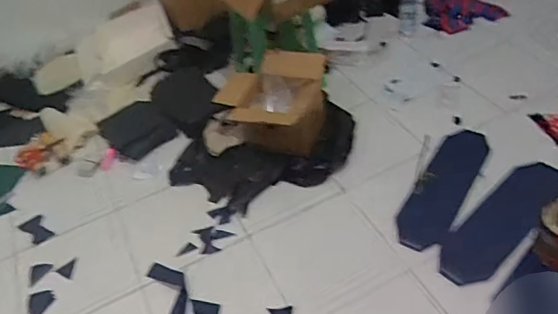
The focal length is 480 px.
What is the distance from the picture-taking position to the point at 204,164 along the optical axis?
1.971 meters

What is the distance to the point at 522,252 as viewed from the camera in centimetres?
152.1

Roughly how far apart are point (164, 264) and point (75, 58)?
128.9 centimetres

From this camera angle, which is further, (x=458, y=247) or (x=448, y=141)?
(x=448, y=141)

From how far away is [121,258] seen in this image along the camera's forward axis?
5.547 feet

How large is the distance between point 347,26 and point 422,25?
416 mm

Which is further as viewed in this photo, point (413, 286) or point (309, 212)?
point (309, 212)

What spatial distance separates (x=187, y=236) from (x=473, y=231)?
1.005 meters

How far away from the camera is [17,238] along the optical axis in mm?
1822

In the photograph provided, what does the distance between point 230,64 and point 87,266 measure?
1.244 metres

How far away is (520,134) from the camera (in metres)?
1.927

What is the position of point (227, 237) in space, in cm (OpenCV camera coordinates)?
(-18.5, 28.9, 171.4)

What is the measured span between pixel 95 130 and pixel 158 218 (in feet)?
2.070

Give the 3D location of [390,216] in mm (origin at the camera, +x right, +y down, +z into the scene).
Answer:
(402, 213, 1718)

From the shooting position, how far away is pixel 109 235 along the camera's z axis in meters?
1.780

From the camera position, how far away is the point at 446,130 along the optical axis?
1.982m

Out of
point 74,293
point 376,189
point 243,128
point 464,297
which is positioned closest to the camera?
point 464,297

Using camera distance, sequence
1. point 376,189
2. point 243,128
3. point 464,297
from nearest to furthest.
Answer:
point 464,297
point 376,189
point 243,128

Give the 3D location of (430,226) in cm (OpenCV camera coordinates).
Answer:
(53.0, 24.3, 166.2)

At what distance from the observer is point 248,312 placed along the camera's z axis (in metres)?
1.492

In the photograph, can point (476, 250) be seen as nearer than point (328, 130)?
Yes

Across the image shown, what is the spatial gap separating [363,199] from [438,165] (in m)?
0.338

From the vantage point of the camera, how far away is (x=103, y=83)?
235.3 cm
